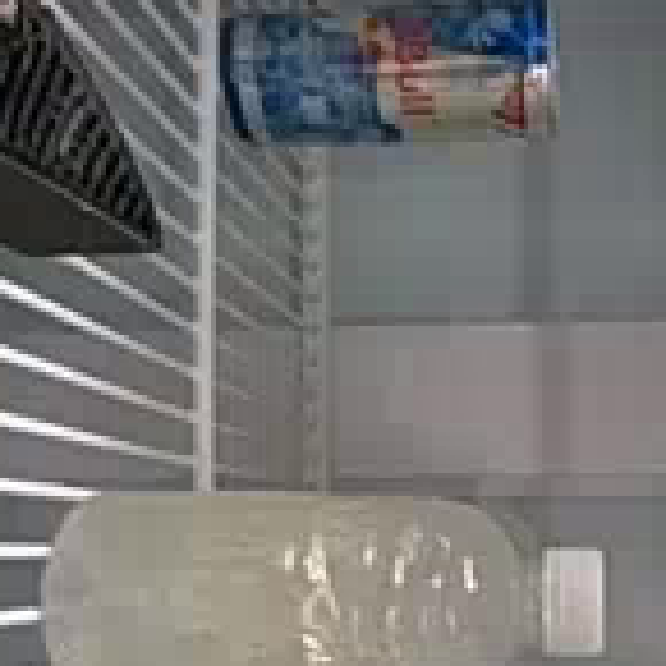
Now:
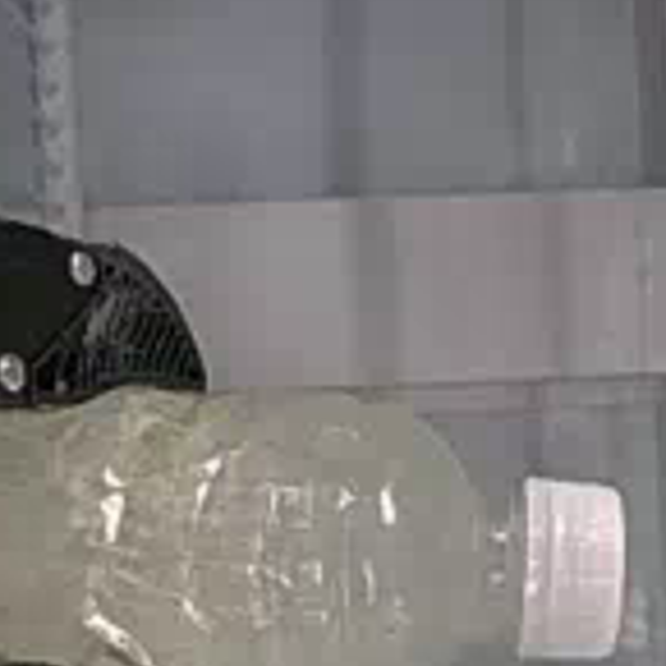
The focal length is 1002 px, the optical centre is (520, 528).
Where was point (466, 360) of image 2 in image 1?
[626, 457]
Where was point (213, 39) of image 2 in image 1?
[434, 191]
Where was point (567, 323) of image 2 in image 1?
out of view
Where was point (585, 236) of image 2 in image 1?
out of view
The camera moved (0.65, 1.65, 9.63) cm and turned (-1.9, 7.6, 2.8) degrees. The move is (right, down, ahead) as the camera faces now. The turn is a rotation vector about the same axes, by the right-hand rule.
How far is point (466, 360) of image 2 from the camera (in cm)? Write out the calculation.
Same point in image 1: (626, 457)
Lens distortion: small
With the camera's turn undone = (626, 457) rotated by (1.9, -7.6, -2.8) degrees = (488, 422)
Shift in y = 422 - 360 = 62 px
Pixels from centre = 422 - 528 = -106 px
Depth = (focal length · move down - pixels from centre · move ahead) / shift = (1002 · 1.65 - (-106) · 9.63) / 62 = (1653.3 - (-1020.78)) / 62 = 2674.08 / 62 = 43.1 cm
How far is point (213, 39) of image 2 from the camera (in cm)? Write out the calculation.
Same point in image 1: (434, 191)
Lens distortion: small
With the camera's turn undone = (434, 191) rotated by (1.9, -7.6, -2.8) degrees = (278, 154)
Shift in y = 154 - 39 = 115 px
Pixels from centre = 154 - 528 = -374 px
Depth = (focal length · move down - pixels from centre · move ahead) / shift = (1002 · 1.65 - (-374) · 9.63) / 115 = (1653.3 - (-3601.62)) / 115 = 5254.92 / 115 = 45.7 cm
